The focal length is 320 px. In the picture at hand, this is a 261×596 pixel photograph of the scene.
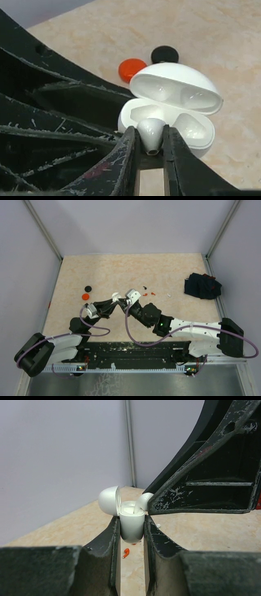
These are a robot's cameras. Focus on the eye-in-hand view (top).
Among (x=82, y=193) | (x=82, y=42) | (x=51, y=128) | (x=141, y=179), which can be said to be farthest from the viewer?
(x=82, y=42)

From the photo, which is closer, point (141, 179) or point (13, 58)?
point (13, 58)

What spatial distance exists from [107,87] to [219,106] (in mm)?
59

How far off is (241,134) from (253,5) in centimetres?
35.2

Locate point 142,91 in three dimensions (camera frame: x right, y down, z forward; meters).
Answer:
(0.006, -0.003, 0.160)

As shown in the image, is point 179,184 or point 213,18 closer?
point 179,184

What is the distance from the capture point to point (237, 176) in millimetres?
414

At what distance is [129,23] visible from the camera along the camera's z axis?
647mm

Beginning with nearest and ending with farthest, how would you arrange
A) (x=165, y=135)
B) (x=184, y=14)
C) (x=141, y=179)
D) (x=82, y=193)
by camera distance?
(x=82, y=193) < (x=165, y=135) < (x=141, y=179) < (x=184, y=14)

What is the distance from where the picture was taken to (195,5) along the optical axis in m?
0.68

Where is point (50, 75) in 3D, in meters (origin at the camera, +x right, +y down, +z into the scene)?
(-0.040, -0.012, 0.168)

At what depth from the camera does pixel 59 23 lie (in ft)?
2.15

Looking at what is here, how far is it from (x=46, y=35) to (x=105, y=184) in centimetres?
58.9

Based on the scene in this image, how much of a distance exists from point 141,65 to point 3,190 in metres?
0.38

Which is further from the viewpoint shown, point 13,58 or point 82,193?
point 13,58

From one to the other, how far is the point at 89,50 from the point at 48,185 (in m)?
0.43

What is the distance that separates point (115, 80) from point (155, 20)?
0.18 meters

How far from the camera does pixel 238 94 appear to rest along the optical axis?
507mm

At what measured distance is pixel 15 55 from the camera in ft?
0.54

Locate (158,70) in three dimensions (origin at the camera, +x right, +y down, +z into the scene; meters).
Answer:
(0.014, -0.014, 0.155)

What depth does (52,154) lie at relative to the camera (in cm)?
17.0

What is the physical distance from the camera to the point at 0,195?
0.04 m

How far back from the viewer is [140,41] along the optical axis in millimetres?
608
